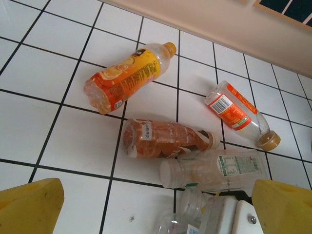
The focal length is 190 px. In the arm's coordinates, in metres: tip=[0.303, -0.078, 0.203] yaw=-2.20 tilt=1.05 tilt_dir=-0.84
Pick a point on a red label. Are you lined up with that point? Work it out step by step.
Red label: at (239, 113)
Going straight down, the gripper lands at: (106, 217)
Gap right in the image ≈ 0.210 m
Gap up in the image ≈ 0.172 m
Image right, in the arm's axes = (cos(yaw), sin(yaw)) = (cos(-2.20), sin(-2.20)) = (-0.589, -0.808)
Image up, in the arm's axes = (-sin(yaw), cos(yaw)) = (0.808, -0.589)
Move = gap right · image right + gap up · image up = 0.210 · (-0.589, -0.808) + 0.172 · (0.808, -0.589) = (0.015, -0.271) m
Target = tip + move = (0.303, -0.078) + (0.015, -0.271) = (0.318, -0.349) m
Length of the move = √(0.015² + (-0.271)²) = 0.271 m
Lined up (within 0.02 m)? 0.271 ≥ 0.02, so no
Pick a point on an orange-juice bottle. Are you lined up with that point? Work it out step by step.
Orange-juice bottle: at (127, 78)
Going straight down, the gripper lands at: (106, 217)
Gap right in the image ≈ -0.001 m
Gap up in the image ≈ 0.188 m
Image right, in the arm's axes = (cos(yaw), sin(yaw)) = (cos(-2.20), sin(-2.20)) = (-0.589, -0.808)
Image up, in the arm's axes = (-sin(yaw), cos(yaw)) = (0.808, -0.589)
Move = gap right · image right + gap up · image up = -0.001 · (-0.589, -0.808) + 0.188 · (0.808, -0.589) = (0.152, -0.110) m
Target = tip + move = (0.303, -0.078) + (0.152, -0.110) = (0.455, -0.188) m
Length of the move = √(0.152² + (-0.110)²) = 0.188 m
Lined up (within 0.02 m)? 0.188 ≥ 0.02, so no
